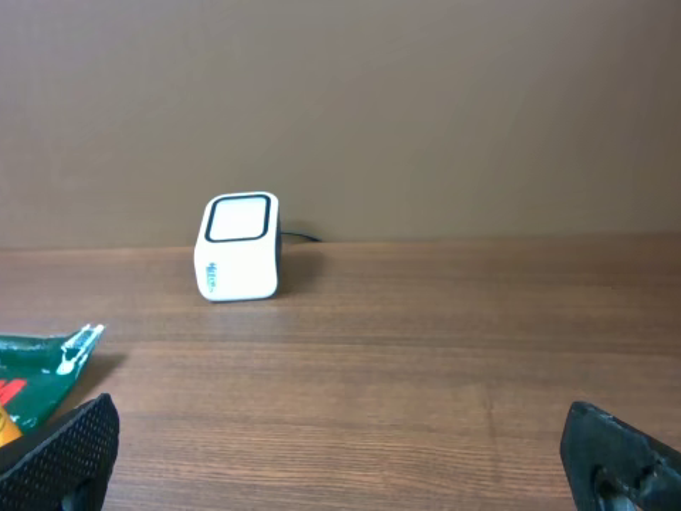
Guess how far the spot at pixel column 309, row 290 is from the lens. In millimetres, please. 526 millimetres.
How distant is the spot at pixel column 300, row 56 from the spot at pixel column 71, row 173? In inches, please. 14.4 inches.
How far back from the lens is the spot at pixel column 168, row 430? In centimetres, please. 34.8 centimetres.
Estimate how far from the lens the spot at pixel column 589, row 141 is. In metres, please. 0.554 metres.
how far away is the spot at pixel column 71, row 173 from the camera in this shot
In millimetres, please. 644 millimetres.
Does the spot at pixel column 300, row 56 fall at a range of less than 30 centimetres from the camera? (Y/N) N.
